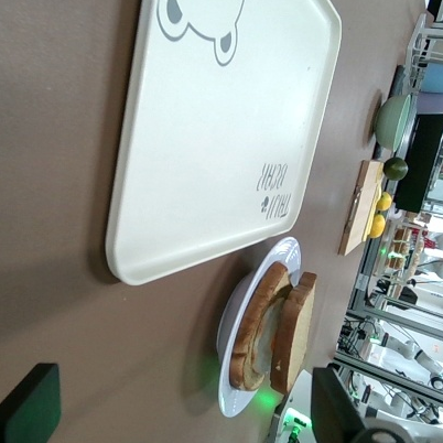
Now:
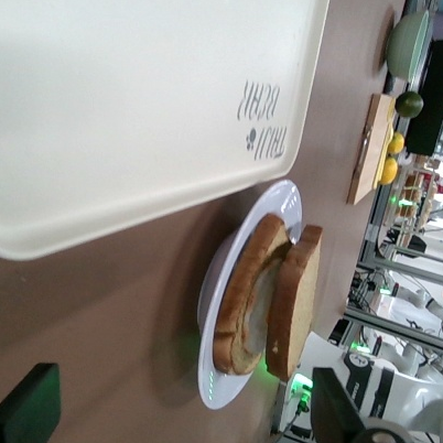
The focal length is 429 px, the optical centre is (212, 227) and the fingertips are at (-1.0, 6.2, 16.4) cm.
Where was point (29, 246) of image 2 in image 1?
[138, 276]
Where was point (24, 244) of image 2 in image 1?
[136, 274]
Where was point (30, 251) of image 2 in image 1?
[138, 280]
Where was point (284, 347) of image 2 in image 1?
[285, 366]
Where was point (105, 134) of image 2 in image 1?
[180, 206]
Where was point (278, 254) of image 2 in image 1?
[282, 293]
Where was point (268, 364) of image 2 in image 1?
[271, 381]
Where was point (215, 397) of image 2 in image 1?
[228, 406]
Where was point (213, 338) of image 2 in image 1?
[230, 356]
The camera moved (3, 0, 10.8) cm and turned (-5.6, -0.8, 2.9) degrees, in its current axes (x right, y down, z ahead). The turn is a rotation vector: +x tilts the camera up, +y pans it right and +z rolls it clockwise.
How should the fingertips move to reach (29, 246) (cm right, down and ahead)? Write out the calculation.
Same point in image 1: (138, 276)
Lens distortion: small
Corrected for the turn = (138, 276) rotated by (5.6, 0.8, -2.9) degrees = (146, 237)
Parallax in x = 146 - 29 = 117 px
Pixels from centre = 146 - 212 = -66 px
Depth = (focal length * move right - pixels from centre * move ahead) / parallax = (429 * 3 - (-66) * 10.8) / 117 = (1287 - (-712.8)) / 117 = 1999.8 / 117 = 17.1 cm
Right of the camera = (x - centre x) * depth / focal length = (29 - 212) * 17.1 / 429 = -7.3 cm
Down from the camera = (y - centre y) * depth / focal length = (246 - 227) * 17.1 / 429 = 0.8 cm
From the fingertips = (right, down, depth) - fingertips = (-7.3, 0.8, 17.1) - (-1.0, 6.2, 16.4) = (-6.3, -5.4, 0.7) cm
Is that point where the fingertips would close? no
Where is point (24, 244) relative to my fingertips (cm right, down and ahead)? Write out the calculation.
Same point in image 1: (136, 274)
Lens distortion: small
Corrected for the turn = (136, 274) rotated by (5.6, 0.8, -2.9) degrees = (144, 235)
Parallax in x = 144 - 24 = 120 px
Pixels from centre = 144 - 212 = -68 px
Depth = (focal length * move right - pixels from centre * move ahead) / parallax = (429 * 3 - (-68) * 10.8) / 120 = (1287 - (-734.4)) / 120 = 2021.4 / 120 = 16.8 cm
Right of the camera = (x - centre x) * depth / focal length = (24 - 212) * 16.8 / 429 = -7.4 cm
Down from the camera = (y - centre y) * depth / focal length = (244 - 227) * 16.8 / 429 = 0.7 cm
From the fingertips = (right, down, depth) - fingertips = (-7.4, 0.7, 16.8) - (-1.0, 6.2, 16.4) = (-6.4, -5.5, 0.4) cm
Is that point where the fingertips would close? no
